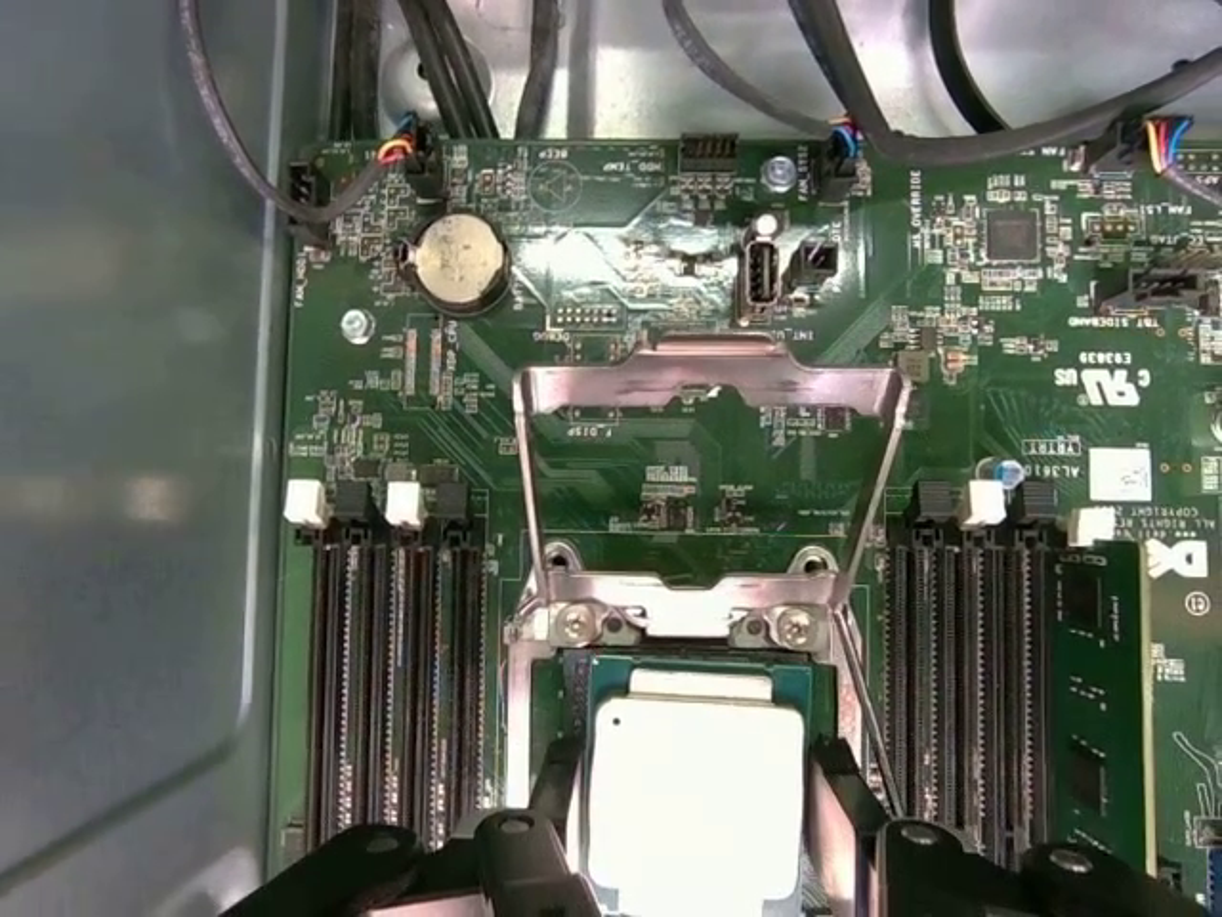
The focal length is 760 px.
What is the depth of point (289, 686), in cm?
16.4
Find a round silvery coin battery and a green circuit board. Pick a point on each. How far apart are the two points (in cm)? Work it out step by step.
Round silvery coin battery: at (463, 260), depth: about 16.6 cm
Green circuit board: at (648, 478), depth: about 16.6 cm
Difference across the image: about 6.3 cm
Depth difference = 16.6 - 16.6 = 0.0 cm
Distance = sqrt(difference across the image^2 + depth difference^2) = sqrt(6.3^2 + 0.0^2) = 6.3 cm
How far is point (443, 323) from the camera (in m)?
0.17
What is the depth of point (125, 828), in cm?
12.2
